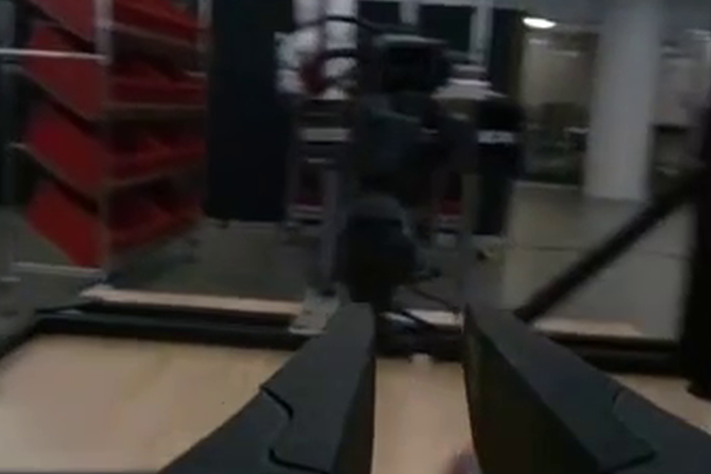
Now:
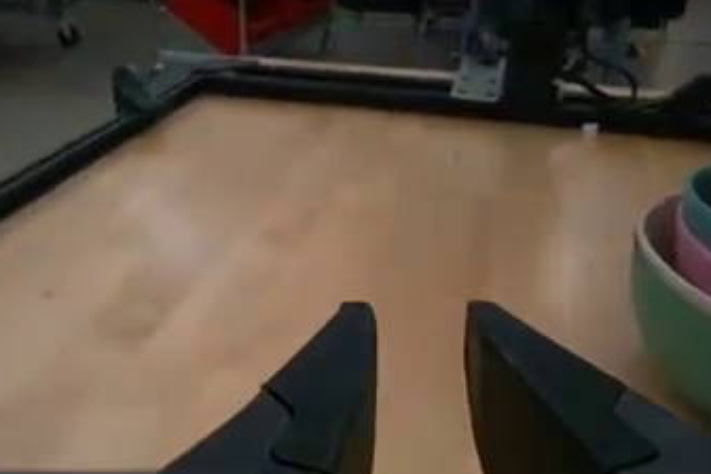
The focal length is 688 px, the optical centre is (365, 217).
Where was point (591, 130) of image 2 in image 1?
[420, 360]
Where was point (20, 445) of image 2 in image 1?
out of view
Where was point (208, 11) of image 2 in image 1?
[68, 224]
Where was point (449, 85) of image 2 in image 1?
[289, 320]
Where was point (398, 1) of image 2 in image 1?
[263, 211]
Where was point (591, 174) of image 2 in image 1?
[419, 407]
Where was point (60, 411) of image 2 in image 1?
out of view
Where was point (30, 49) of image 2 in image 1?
out of view
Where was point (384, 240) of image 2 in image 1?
out of view
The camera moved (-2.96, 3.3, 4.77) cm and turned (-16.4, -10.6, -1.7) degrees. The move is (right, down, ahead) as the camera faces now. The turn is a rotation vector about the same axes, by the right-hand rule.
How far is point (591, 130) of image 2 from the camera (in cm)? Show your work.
Same point in image 1: (420, 360)
Lens distortion: small
Without the rotation = (420, 360) rotated by (16.4, 10.6, 1.7) degrees = (549, 165)
Disparity in x = 549 − 591 = -42 px
Pixels from centre = 549 − 365 = 184 px
Depth = (focal length × move right − pixels from centre × move ahead) ÷ disparity = (688 × (-2.96) − 184 × 4.77) ÷ (-42) = (-2036.48 − 877.68) ÷ (-42) = -2914.16 ÷ (-42) = 69.4 cm
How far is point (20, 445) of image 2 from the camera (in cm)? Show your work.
Same point in image 1: out of view, so can't triangulate
Estimated depth ≈ 30.0 cm
